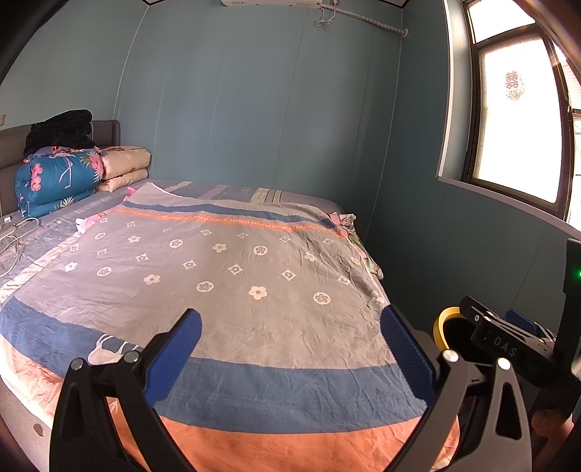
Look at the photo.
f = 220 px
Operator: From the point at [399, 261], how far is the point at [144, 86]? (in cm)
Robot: approx. 268.5 centimeters
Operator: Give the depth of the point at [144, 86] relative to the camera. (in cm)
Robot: approx. 140.9 centimeters
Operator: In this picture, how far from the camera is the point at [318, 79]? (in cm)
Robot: approx. 141.1 centimeters
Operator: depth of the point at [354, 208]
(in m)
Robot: approx. 1.826 meters
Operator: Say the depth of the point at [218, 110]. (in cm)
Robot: approx. 154.7 centimeters
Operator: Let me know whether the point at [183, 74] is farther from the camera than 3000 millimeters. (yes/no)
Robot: no
